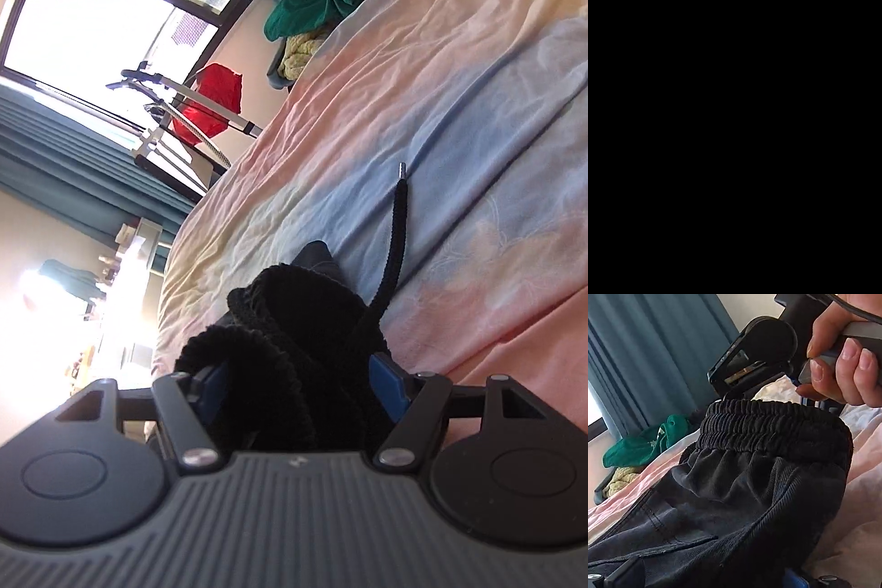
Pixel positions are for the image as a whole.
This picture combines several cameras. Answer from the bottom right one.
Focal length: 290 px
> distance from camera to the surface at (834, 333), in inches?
8.2 in.
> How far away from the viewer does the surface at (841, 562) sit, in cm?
17.1 cm.
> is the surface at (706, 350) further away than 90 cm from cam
Yes.
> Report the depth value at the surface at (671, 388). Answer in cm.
202.1 cm.
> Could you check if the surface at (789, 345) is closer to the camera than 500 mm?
Yes.
